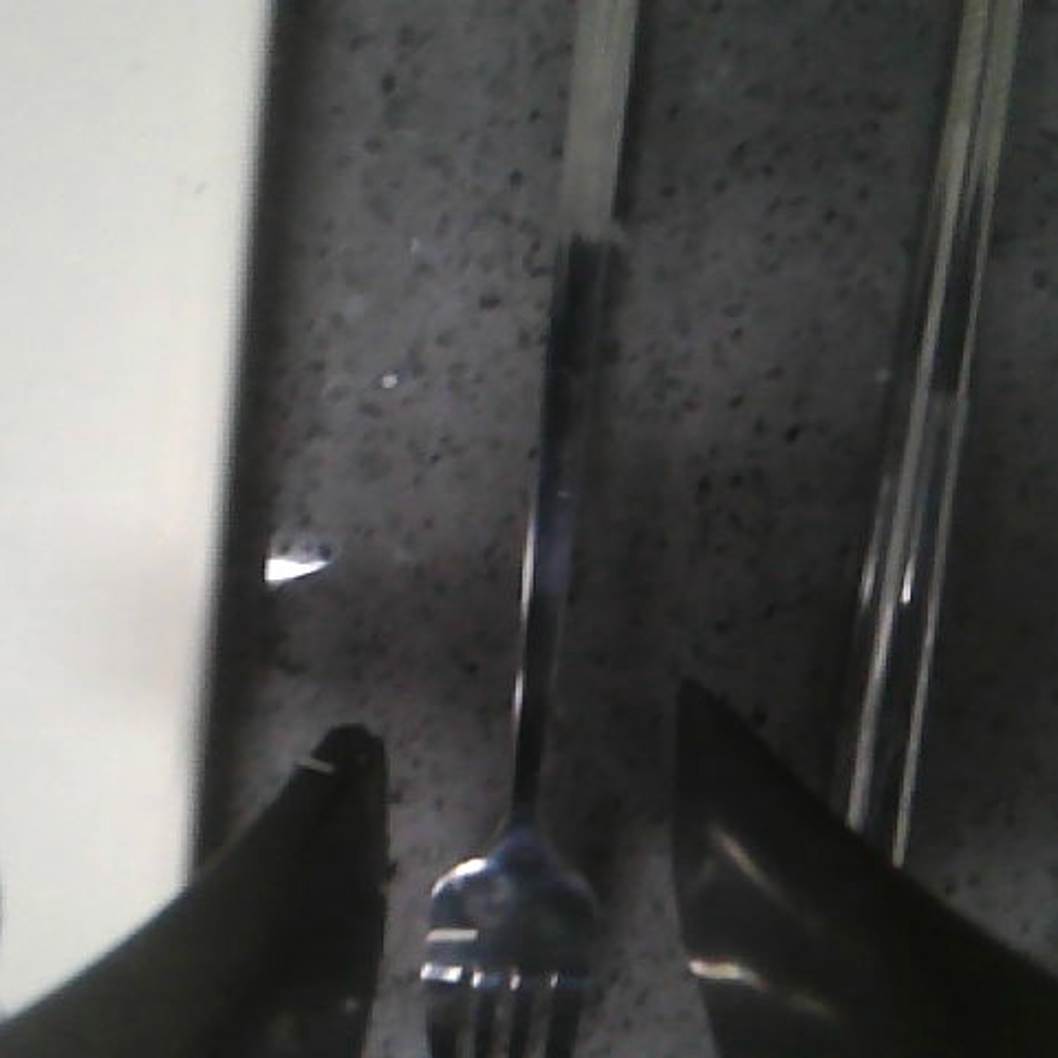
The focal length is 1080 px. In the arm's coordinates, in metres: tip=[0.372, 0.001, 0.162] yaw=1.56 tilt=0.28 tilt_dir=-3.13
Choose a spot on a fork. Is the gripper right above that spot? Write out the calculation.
Fork: at (505, 970)
Where the gripper would land: (542, 695)
Error right in the image ~ -0.007 m
Error up in the image ~ -0.039 m
Image right, in the arm's axes = (cos(yaw), sin(yaw)) = (cos(1.56), sin(1.56)) = (0.011, 1.000)
Image up, in the arm's axes = (-sin(yaw), cos(yaw)) = (-1.000, 0.011)
Move = error right * image right + error up * image up = -0.007 * (0.011, 1.000) + (-0.039) * (-1.000, 0.011) = (0.039, -0.007) m
Goal = tip + move = (0.372, 0.001) + (0.039, -0.007) = (0.411, -0.006) m
Length of the move = sqrt(0.039**2 + (-0.007)**2) = 0.040 m
Lined up (within 0.02 m)? 0.040 >= 0.02, so no
